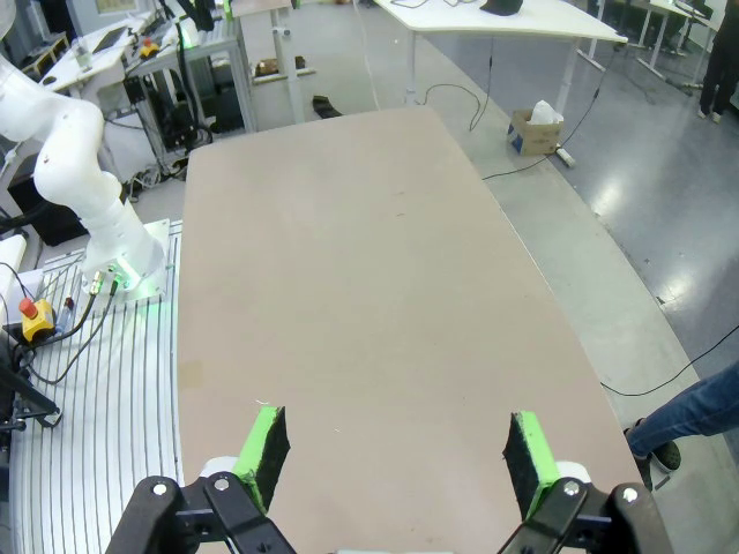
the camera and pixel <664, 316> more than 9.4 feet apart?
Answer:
No.
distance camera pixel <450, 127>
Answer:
Around 8.2 feet.
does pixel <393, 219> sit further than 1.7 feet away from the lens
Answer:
Yes.
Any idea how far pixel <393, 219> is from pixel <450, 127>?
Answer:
Around 6.7 feet.
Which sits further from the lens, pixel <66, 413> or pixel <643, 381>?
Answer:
Pixel <643, 381>.
